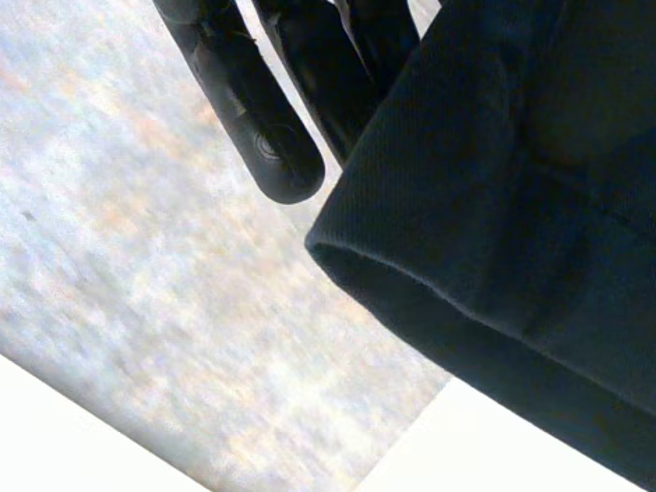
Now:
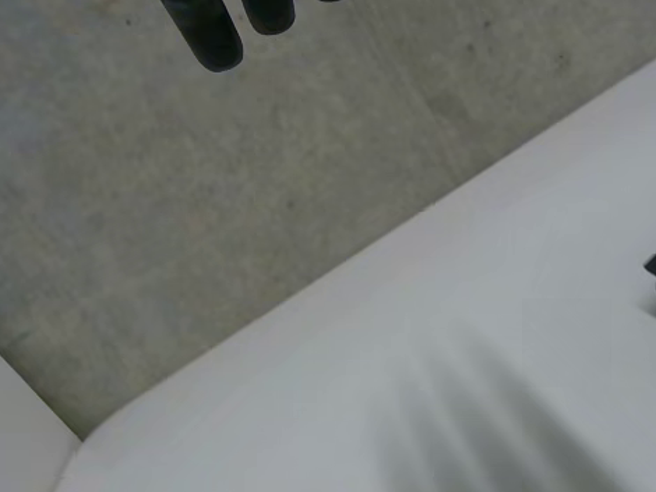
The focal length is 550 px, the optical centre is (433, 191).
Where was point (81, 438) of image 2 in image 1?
out of view
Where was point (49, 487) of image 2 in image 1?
out of view
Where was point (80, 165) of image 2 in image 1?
[233, 289]
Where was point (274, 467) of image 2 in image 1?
out of view
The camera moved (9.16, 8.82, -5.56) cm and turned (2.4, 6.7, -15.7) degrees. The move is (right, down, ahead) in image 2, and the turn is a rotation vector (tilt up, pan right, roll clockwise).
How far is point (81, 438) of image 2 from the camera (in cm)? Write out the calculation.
Match in image 1: out of view, so can't triangulate
Depth ≈ 65.0 cm
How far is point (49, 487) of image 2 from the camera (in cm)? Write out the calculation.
Match in image 1: out of view, so can't triangulate
Depth ≈ 54.9 cm
